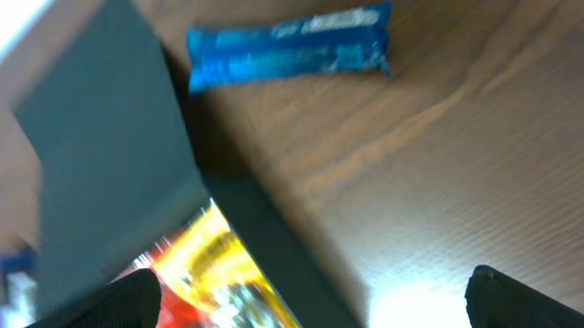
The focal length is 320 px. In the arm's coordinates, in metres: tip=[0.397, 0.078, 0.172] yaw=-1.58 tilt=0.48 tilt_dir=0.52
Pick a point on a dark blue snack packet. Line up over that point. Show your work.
Dark blue snack packet: at (329, 43)
Where the gripper would land: (366, 213)
Offset right in the picture ≈ -0.024 m
Offset up in the picture ≈ 0.129 m
Picture right, in the arm's axes = (cos(yaw), sin(yaw)) = (cos(-1.58), sin(-1.58)) = (-0.009, -1.000)
Picture up, in the arm's axes = (-sin(yaw), cos(yaw)) = (1.000, -0.009)
Move = offset right · picture right + offset up · picture up = -0.024 · (-0.009, -1.000) + 0.129 · (1.000, -0.009) = (0.129, 0.023) m
New position = tip + move = (0.397, 0.078) + (0.129, 0.023) = (0.526, 0.101) m
Distance to move = √(0.129² + 0.023²) = 0.131 m
Already lined up (within 0.02 m)? 0.131 ≥ 0.02, so no
